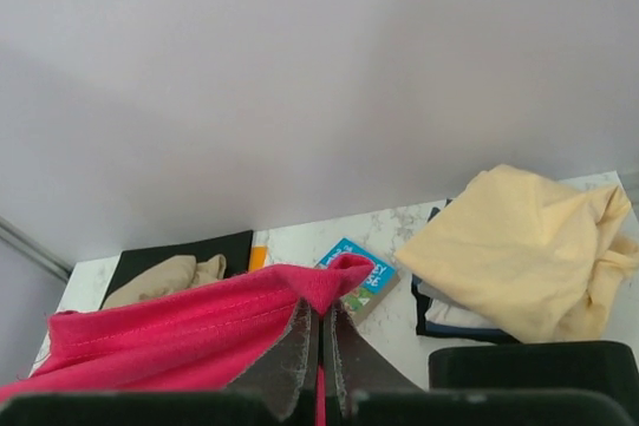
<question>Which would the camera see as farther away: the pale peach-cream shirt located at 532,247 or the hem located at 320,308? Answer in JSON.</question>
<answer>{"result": "pale peach-cream shirt"}</answer>
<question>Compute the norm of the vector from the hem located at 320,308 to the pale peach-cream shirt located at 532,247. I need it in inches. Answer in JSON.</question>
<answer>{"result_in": 20.9}</answer>
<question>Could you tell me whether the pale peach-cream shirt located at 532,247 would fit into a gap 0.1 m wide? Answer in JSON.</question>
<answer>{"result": false}</answer>
